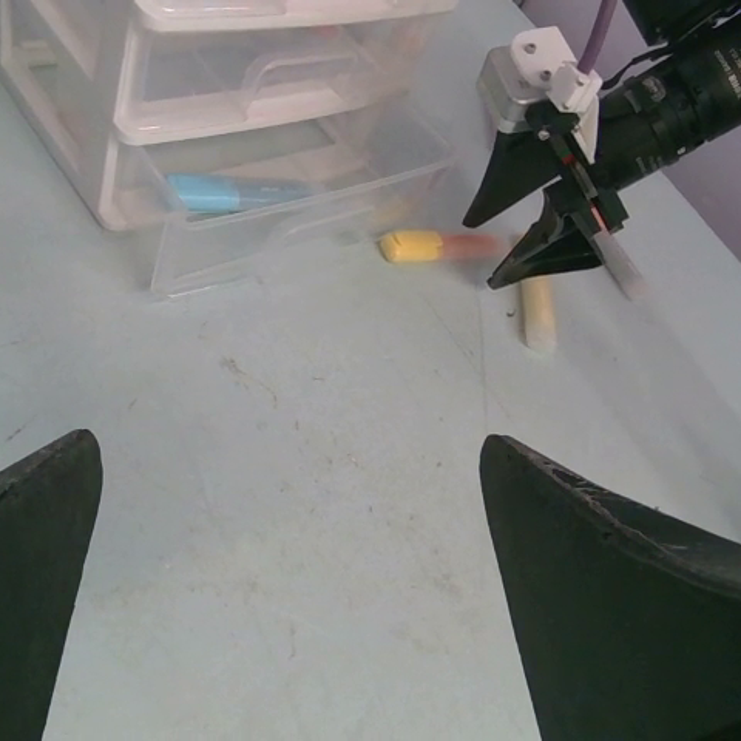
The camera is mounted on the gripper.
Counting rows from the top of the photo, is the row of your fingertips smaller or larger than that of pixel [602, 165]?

larger

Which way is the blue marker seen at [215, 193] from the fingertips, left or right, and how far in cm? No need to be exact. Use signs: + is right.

-5

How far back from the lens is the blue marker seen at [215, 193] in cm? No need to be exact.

41

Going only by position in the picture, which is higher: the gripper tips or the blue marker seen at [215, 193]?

the blue marker seen at [215, 193]

